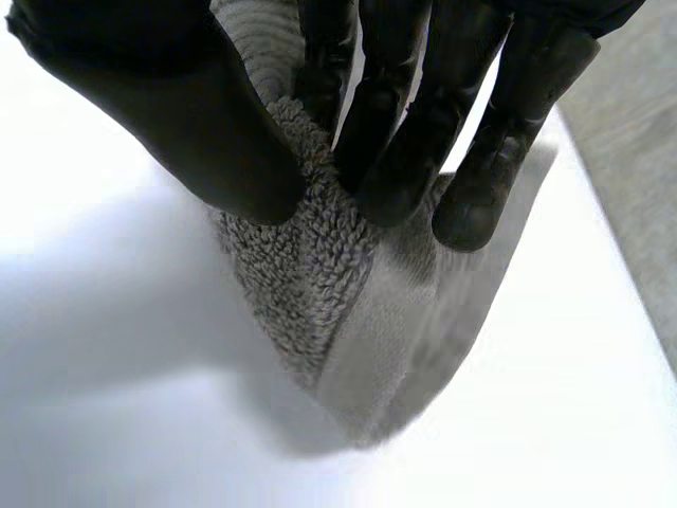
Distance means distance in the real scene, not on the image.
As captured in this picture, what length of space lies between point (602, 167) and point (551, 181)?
130 millimetres

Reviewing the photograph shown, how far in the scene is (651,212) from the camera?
57.9cm

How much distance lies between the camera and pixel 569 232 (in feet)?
1.780

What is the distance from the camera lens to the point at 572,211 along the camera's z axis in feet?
1.870

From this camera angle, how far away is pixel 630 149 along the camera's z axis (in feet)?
1.968

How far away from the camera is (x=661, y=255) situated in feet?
1.869

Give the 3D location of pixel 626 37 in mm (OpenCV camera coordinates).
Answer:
(429, -313, 607)

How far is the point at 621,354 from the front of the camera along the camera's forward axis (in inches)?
19.29

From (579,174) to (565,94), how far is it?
14.4cm

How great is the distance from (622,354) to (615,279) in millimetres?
113

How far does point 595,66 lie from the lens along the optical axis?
0.638 meters

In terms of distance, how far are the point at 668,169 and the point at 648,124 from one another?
0.071 metres

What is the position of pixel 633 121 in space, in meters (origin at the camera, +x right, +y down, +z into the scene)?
(0.433, -0.188, 0.598)

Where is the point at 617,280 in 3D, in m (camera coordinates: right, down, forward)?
(0.384, 0.041, 0.562)

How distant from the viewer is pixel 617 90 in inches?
24.19

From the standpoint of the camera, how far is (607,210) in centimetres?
61.9
